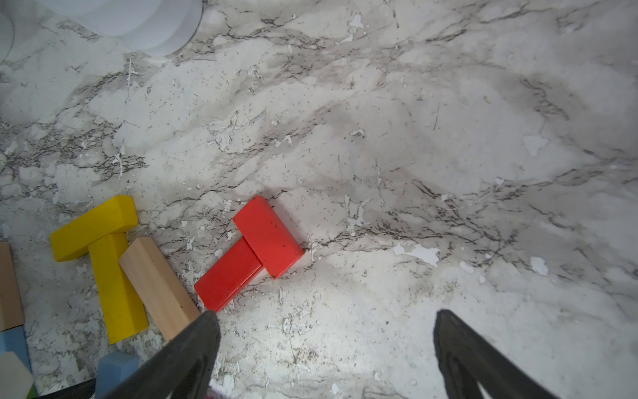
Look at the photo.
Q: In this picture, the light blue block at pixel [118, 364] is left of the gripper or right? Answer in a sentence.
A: With the gripper as reference, the light blue block at pixel [118, 364] sits to the left.
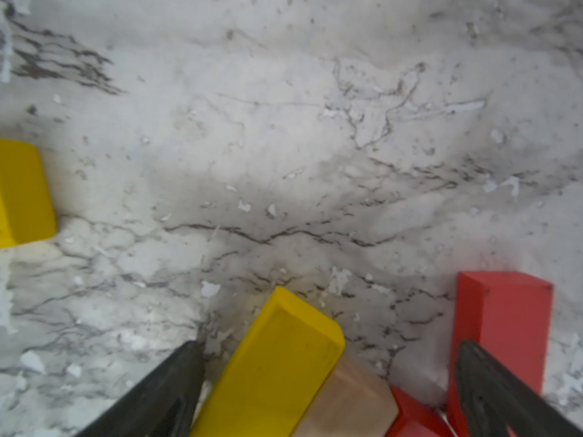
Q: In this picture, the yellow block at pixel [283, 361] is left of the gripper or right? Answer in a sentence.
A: With the gripper as reference, the yellow block at pixel [283, 361] sits to the left.
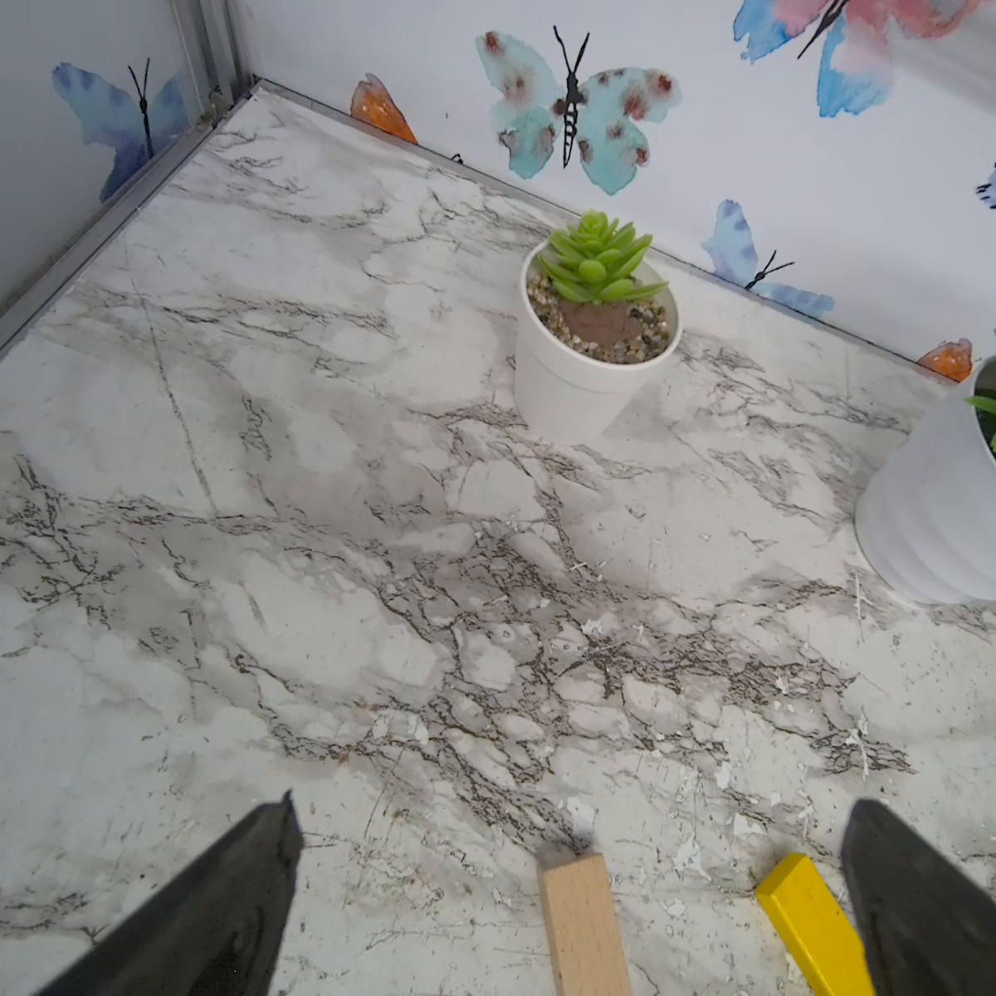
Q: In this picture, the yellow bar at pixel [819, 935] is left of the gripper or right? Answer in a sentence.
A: With the gripper as reference, the yellow bar at pixel [819, 935] sits to the right.
